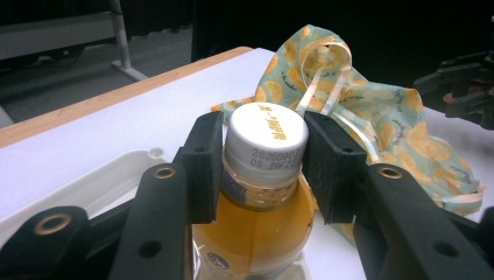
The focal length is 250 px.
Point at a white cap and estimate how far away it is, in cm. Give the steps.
Location: (268, 131)
Opposite edges: (227, 132), (303, 152)
Size in the image = sqrt((303 - 227)**2 + (152 - 132)**2) = 79 px
Actual size ~ 2.9 cm
Depth = focal length * actual size / size in the image = 250 * 2.9 / 79 = 9.2 cm
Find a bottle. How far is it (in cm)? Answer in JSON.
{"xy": [249, 244], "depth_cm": 9.4}
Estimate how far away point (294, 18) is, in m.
1.31
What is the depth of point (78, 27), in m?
1.48
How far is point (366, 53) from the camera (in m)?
1.14
